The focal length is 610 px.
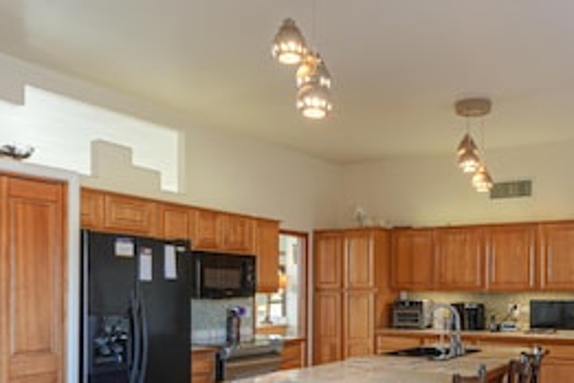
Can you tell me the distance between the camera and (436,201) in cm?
735

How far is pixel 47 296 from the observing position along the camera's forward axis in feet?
12.8

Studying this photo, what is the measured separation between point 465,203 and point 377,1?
411 cm

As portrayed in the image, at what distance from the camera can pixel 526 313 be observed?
656 centimetres

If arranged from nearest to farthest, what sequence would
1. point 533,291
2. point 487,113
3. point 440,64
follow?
point 440,64 → point 487,113 → point 533,291

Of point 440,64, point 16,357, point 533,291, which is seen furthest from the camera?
point 533,291

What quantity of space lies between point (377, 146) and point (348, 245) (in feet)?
3.95

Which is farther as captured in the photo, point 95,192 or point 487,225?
point 487,225

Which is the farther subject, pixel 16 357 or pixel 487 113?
pixel 487 113

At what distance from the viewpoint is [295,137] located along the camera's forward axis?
678cm

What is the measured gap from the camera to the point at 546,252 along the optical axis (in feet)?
20.5

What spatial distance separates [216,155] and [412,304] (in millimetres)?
2803

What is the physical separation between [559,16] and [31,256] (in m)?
3.41

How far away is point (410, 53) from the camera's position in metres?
4.27

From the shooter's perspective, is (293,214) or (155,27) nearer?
(155,27)

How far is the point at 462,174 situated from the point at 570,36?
3.43 metres

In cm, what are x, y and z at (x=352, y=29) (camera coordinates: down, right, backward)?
(-97, 44, -395)

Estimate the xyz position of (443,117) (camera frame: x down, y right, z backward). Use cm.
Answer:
(-67, 149, -575)

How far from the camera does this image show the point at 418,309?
690 cm

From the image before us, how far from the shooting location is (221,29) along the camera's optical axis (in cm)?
408

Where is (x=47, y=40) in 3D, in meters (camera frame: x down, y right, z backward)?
(-0.92, -1.50, -4.46)

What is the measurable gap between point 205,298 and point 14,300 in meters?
1.94

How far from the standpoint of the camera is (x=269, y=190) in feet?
23.0
